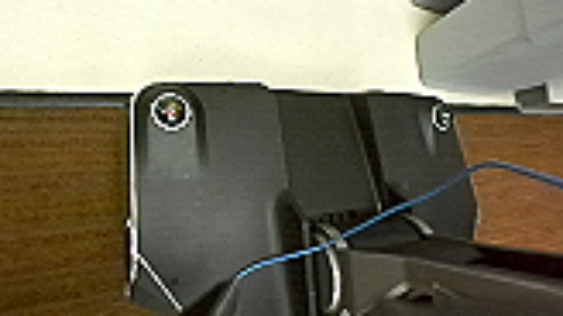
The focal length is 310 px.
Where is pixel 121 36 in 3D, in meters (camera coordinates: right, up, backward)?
(-0.370, 0.283, -0.721)

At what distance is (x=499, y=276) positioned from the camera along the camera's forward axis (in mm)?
259

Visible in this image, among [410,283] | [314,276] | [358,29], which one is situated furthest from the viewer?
[358,29]

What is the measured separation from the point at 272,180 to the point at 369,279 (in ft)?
0.645

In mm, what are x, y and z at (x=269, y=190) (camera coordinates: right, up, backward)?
(-18, -50, -476)

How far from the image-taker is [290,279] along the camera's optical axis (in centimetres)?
43.4

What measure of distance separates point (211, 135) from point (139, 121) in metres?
0.100

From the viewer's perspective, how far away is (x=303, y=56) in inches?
34.15

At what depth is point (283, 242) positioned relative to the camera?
45.3cm

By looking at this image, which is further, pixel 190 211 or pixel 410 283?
pixel 190 211

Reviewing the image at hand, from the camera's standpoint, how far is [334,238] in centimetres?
40.8

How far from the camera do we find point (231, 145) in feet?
1.565

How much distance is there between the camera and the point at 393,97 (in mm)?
628

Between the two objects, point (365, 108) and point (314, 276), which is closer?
point (314, 276)

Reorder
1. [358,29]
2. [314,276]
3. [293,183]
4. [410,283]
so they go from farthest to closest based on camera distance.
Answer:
[358,29] > [293,183] > [314,276] > [410,283]

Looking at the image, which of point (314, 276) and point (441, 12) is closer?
point (314, 276)

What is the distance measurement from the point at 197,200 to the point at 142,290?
13.1 centimetres

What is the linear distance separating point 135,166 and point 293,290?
27.4cm

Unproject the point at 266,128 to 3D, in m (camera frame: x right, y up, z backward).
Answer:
(-0.025, 0.047, -0.504)

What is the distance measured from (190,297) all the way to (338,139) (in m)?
0.367

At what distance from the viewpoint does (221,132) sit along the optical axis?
477mm

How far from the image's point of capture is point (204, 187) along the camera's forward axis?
449mm

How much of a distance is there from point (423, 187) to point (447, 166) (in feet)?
0.294
